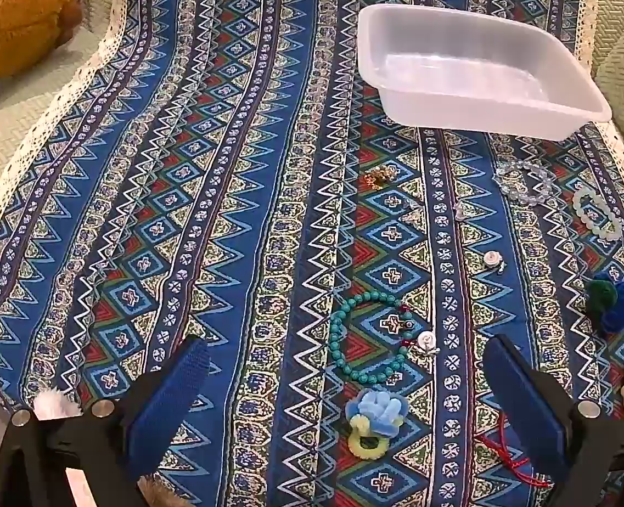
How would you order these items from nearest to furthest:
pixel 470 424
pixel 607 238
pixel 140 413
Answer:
pixel 140 413, pixel 470 424, pixel 607 238

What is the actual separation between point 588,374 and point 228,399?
0.857 feet

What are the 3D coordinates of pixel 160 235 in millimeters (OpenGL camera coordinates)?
(-138, 15, -286)

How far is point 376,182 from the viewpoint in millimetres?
294

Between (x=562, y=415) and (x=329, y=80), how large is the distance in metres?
0.414

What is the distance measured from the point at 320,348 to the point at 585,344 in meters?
0.204

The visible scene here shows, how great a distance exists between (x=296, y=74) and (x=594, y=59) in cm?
46.6

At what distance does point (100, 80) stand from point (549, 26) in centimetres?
65.8

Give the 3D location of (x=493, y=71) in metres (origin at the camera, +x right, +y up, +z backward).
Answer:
(0.246, 0.253, -0.369)

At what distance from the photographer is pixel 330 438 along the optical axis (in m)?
0.189

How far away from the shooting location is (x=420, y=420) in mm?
188

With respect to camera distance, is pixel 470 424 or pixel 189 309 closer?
pixel 470 424

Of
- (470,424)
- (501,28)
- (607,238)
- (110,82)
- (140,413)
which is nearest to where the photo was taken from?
(140,413)

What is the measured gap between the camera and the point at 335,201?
0.282m

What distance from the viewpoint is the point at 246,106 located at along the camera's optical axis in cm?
37.4

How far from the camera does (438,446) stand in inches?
6.98

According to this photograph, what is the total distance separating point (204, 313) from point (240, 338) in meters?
0.035

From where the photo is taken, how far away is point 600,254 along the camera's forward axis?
0.741 feet

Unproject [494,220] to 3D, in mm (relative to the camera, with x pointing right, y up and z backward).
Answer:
(155, 28, -258)

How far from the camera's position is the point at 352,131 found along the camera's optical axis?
0.329m

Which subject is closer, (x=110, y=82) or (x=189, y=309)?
(x=189, y=309)

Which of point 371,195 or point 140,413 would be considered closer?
point 140,413

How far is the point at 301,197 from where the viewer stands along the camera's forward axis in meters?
0.292
